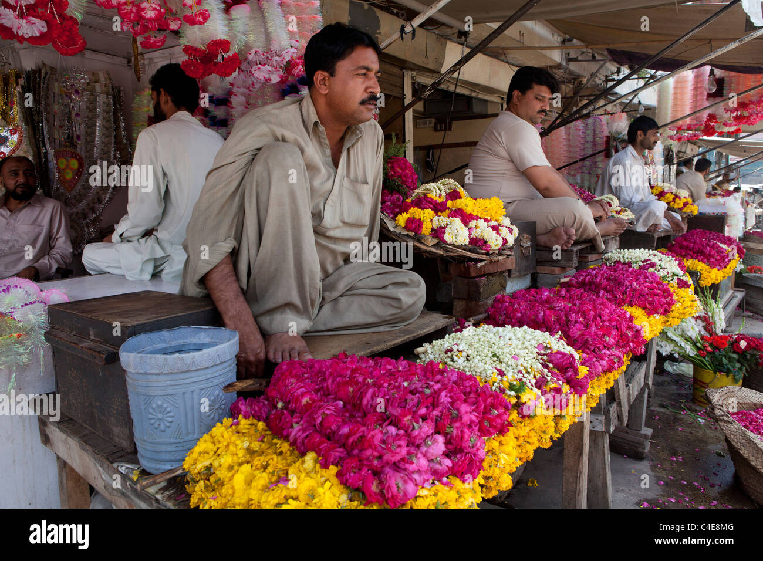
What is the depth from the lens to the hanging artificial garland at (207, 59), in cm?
335.4
